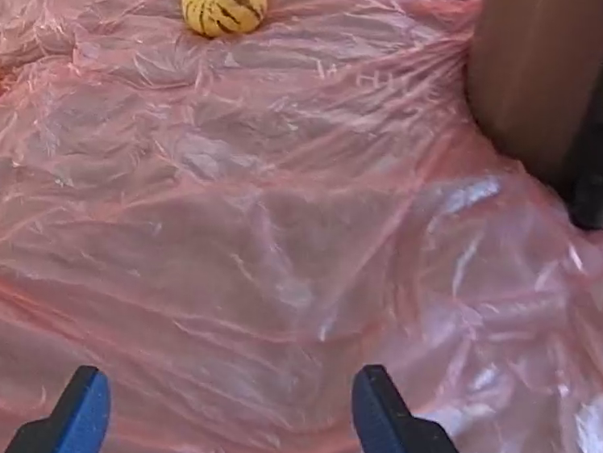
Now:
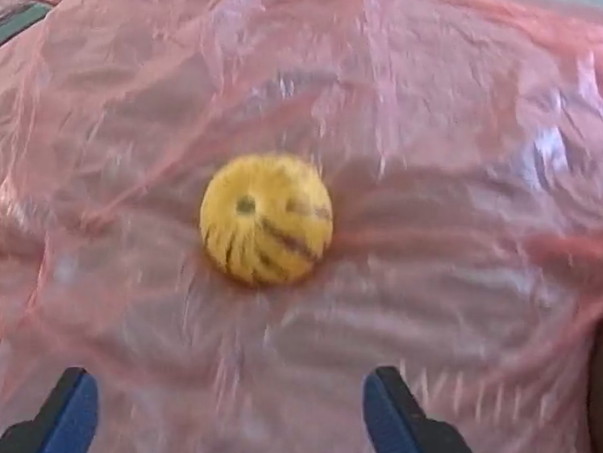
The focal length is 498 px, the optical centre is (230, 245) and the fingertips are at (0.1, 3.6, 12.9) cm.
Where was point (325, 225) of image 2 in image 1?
out of view
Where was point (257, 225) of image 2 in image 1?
out of view
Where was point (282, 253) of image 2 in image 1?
[235, 7]
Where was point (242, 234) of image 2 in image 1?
[208, 1]
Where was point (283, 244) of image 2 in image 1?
[235, 1]
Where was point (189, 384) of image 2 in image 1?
[179, 87]
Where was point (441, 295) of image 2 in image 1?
[341, 28]
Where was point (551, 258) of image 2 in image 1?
[420, 13]
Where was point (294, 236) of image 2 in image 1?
out of view
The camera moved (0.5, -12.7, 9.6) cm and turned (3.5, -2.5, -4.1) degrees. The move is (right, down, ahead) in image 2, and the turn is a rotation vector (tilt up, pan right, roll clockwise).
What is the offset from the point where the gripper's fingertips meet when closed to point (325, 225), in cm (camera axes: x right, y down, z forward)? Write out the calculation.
Same point in image 1: out of view, so can't triangulate
Depth ≈ 18.9 cm
Right of the camera = (x − centre x) × depth / focal length = (325 − 230) × 18.9 / 498 = 3.6 cm
Down from the camera = (y − centre y) × depth / focal length = (225 − 245) × 18.9 / 498 = -0.8 cm
Offset = (right, down, depth) − fingertips = (3.6, -0.8, 18.9) − (0.1, 3.6, 12.9) = (3.5, -4.4, 6.0) cm
Would the fingertips close on that exact spot? no
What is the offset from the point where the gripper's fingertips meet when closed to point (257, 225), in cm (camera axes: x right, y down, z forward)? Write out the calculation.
Same point in image 1: out of view, so can't triangulate
Depth ≈ 18.8 cm
Right of the camera = (x − centre x) × depth / focal length = (257 − 230) × 18.8 / 498 = 1.0 cm
Down from the camera = (y − centre y) × depth / focal length = (225 − 245) × 18.8 / 498 = -0.8 cm
Offset = (right, down, depth) − fingertips = (1.0, -0.8, 18.8) − (0.1, 3.6, 12.9) = (0.9, -4.4, 5.9) cm
Would the fingertips close on that exact spot? no
